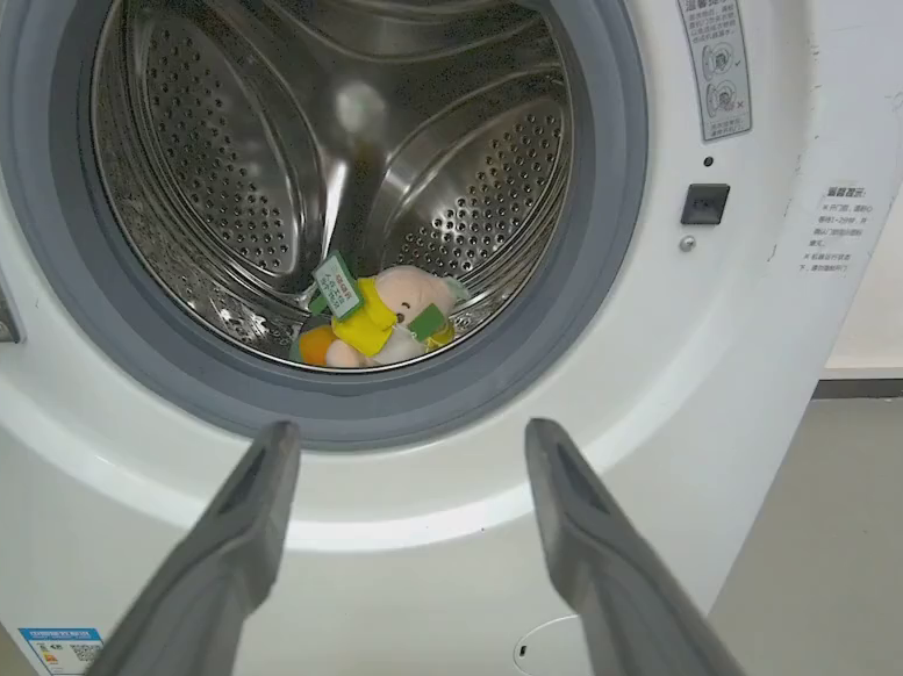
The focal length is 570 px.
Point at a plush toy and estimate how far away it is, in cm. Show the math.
Position in the image: (395, 329)
Opposite edges: (298, 351), (463, 290)
Span in the image = sqrt((463 - 298)^2 + (351 - 290)^2) = 176 px
Real span ≈ 15.1 cm
Depth = focal length * real span / span in the image = 570 * 15.1 / 176 = 48.9 cm
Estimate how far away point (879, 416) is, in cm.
94.8
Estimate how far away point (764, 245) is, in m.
0.306
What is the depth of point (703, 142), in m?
0.288
